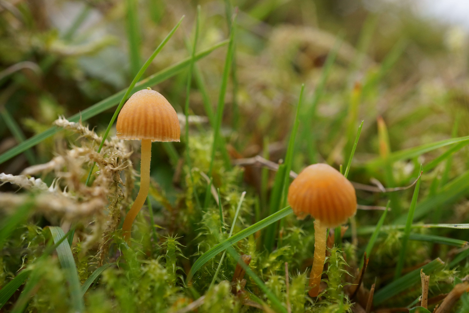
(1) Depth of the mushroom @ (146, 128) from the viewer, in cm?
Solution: around 6.1 centimetres
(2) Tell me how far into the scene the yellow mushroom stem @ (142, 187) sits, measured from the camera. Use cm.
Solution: around 6.6 centimetres
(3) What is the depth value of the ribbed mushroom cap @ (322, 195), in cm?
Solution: around 5.6 centimetres
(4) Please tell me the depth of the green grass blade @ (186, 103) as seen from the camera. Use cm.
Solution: around 7.6 centimetres
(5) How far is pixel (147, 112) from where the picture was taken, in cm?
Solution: around 6.1 centimetres
